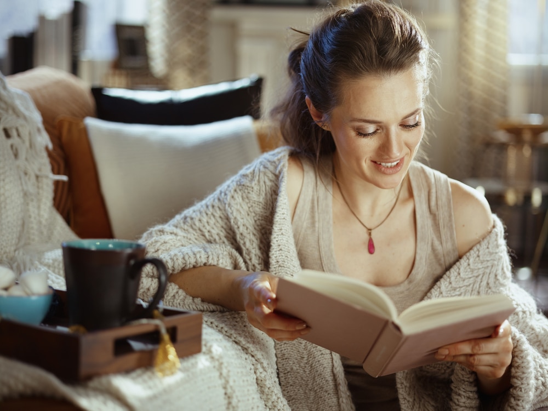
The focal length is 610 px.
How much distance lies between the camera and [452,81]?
3707mm

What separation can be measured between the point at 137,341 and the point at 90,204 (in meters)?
0.94

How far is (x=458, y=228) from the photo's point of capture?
1.28 metres

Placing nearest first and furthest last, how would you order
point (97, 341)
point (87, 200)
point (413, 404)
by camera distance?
point (97, 341) < point (413, 404) < point (87, 200)

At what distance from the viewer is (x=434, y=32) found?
3764 mm

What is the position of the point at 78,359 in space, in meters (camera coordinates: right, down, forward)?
(-0.21, 0.17, 0.67)

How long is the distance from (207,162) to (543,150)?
8.98ft

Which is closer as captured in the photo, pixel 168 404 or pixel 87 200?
pixel 168 404

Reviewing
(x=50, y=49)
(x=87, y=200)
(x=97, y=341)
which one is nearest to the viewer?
(x=97, y=341)

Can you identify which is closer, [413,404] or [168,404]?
[168,404]

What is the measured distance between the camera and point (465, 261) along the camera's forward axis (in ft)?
4.01

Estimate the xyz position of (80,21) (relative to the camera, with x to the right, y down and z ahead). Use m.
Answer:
(-0.99, -0.94, 3.10)

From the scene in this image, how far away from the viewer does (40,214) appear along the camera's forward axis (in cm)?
142

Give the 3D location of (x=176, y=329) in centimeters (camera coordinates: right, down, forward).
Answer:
(-12, 16, 77)

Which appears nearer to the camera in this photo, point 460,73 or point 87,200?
point 87,200

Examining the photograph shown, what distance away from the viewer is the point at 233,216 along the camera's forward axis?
127 centimetres

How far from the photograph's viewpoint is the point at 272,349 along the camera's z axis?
1064 mm

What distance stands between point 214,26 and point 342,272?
2.76m

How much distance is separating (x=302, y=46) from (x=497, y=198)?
70.7 inches

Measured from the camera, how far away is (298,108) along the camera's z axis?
1.42 m

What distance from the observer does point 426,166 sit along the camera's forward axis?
1.38 meters

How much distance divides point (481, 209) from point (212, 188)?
727 millimetres

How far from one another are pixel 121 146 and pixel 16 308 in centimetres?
97
